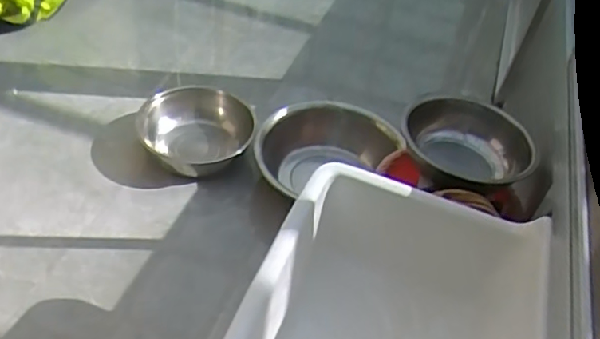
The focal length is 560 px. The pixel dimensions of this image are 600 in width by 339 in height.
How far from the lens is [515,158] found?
1242 millimetres

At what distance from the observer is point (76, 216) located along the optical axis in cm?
140.1

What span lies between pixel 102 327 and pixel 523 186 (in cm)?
95.5

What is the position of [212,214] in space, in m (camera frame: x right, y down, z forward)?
(-0.240, 0.124, 1.526)

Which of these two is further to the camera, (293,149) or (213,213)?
(293,149)

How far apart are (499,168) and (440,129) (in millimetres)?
161

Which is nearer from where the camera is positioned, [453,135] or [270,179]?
[453,135]

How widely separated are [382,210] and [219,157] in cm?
64.2

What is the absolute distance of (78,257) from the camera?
4.338 feet

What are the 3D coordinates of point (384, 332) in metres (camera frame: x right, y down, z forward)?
(0.154, 0.295, 1.009)

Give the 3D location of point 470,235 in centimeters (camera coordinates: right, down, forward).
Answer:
(29.6, 11.4, 96.6)

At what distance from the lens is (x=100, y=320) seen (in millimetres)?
1209

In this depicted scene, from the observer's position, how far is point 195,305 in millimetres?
1292

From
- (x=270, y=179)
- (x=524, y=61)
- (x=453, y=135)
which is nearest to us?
(x=453, y=135)

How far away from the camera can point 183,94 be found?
1.653 m

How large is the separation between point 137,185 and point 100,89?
444 mm

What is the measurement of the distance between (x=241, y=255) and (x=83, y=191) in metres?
0.451

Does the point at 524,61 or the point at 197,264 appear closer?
the point at 197,264

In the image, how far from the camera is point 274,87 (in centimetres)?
211.6

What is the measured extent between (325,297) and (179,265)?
493 mm

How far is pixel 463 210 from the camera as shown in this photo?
95.9 centimetres

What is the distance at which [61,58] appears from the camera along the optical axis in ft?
5.973

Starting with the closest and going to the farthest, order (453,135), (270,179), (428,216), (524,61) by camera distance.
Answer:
1. (428,216)
2. (453,135)
3. (270,179)
4. (524,61)
